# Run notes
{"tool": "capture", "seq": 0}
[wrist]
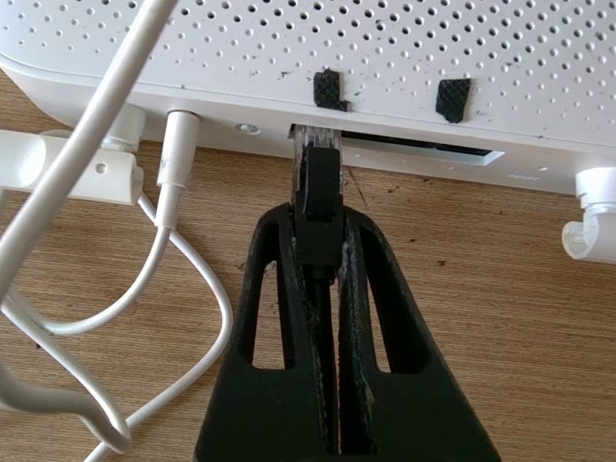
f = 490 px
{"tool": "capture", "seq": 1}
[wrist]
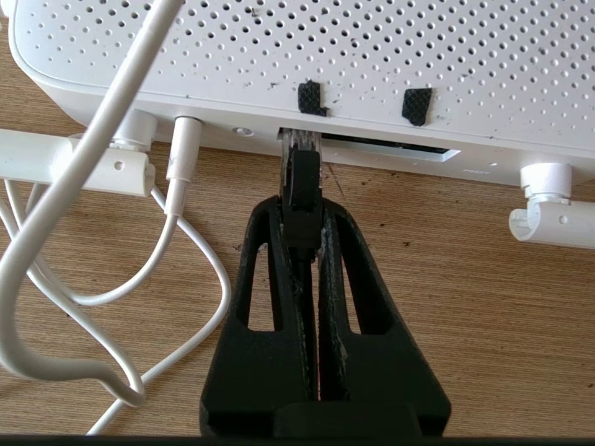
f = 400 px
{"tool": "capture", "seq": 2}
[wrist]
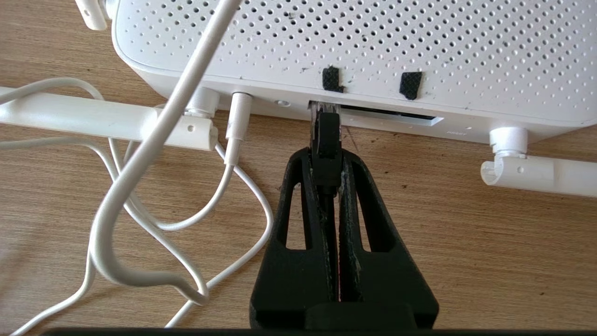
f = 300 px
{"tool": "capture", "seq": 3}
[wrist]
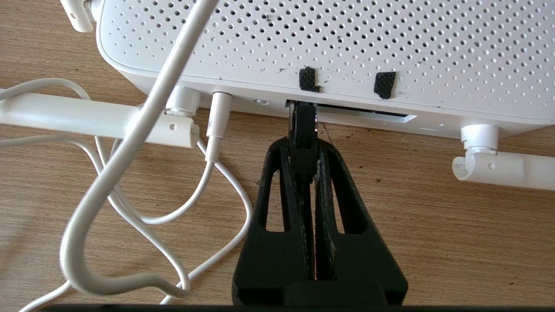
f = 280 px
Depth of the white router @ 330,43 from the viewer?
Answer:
128 mm
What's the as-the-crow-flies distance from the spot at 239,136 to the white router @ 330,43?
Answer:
72 mm
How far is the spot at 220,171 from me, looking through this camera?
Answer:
164 mm
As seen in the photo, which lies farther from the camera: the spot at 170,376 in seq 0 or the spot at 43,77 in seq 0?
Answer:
the spot at 170,376 in seq 0
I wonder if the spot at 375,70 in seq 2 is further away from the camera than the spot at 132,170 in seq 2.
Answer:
yes
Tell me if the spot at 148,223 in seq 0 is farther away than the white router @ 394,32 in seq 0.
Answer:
yes
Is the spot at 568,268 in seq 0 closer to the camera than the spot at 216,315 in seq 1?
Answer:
no
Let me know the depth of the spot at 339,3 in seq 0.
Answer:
140 mm
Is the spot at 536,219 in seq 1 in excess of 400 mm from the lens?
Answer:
no
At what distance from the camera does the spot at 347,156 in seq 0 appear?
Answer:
168 mm
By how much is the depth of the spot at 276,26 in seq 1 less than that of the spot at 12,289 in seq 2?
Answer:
27 mm
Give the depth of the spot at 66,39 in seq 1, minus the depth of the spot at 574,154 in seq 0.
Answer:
-22 mm
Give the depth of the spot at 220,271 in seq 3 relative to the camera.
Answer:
156 mm
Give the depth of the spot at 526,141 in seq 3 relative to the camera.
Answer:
165 mm
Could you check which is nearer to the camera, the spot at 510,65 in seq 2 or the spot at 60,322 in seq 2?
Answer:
the spot at 510,65 in seq 2
